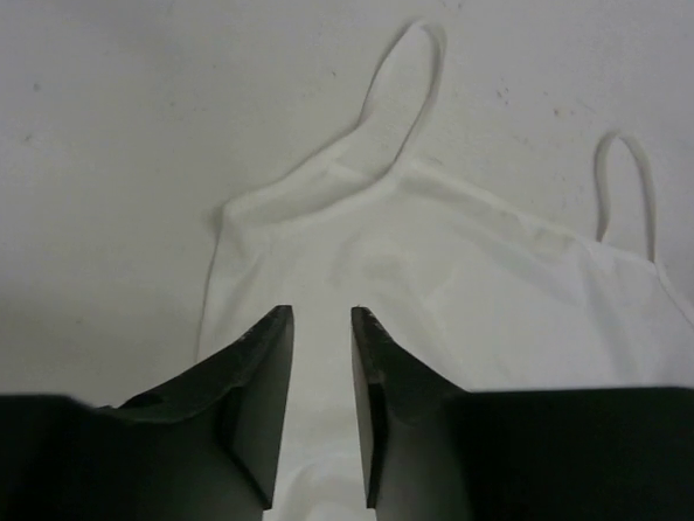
**Question:** In three-dimensional space, how far apart are the thin strap near (438, 71) and the point at (450, 444)? Roughly is fine.
**Answer:** About 0.27 metres.

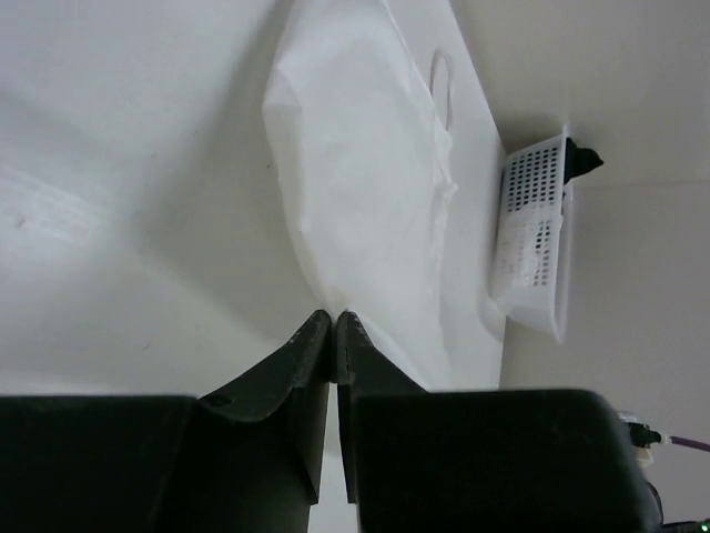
**Question:** In three-dimensional space, how far apart are the white fabric near (366, 200) and the point at (424, 300)? Roughly is fine.
**Answer:** About 0.17 metres.

